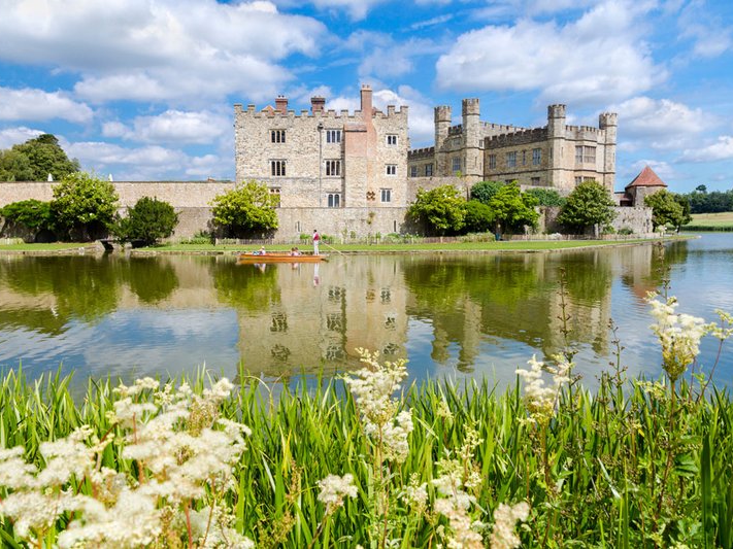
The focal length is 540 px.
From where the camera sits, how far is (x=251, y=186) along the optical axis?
46482mm

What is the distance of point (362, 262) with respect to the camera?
32280 millimetres

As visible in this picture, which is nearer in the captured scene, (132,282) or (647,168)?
(132,282)

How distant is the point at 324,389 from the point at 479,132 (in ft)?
200

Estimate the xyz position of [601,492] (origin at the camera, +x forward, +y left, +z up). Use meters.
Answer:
(3.19, -1.39, -1.29)

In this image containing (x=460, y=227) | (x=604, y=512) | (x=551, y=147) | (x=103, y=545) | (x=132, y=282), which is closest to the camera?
(x=103, y=545)

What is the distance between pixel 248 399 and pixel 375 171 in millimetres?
47878

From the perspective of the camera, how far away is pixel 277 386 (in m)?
8.93

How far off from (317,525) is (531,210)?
173 ft

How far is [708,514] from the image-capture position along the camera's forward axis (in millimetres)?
2586

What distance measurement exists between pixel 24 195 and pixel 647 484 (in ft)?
190

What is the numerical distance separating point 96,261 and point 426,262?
20.3 meters

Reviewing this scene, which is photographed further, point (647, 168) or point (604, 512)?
point (647, 168)

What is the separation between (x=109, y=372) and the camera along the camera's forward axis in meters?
9.46

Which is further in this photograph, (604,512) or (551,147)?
(551,147)

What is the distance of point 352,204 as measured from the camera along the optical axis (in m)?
51.3

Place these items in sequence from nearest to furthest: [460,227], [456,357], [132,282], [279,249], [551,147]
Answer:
[456,357] → [132,282] → [279,249] → [460,227] → [551,147]

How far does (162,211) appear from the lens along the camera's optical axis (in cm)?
4439

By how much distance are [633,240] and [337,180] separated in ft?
95.1

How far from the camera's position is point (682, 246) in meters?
46.1

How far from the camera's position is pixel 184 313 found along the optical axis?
15522 millimetres

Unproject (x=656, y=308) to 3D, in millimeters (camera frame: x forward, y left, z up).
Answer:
(2716, -1459, -171)

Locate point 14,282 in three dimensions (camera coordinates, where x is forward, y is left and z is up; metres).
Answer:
(22.21, 14.57, -0.34)
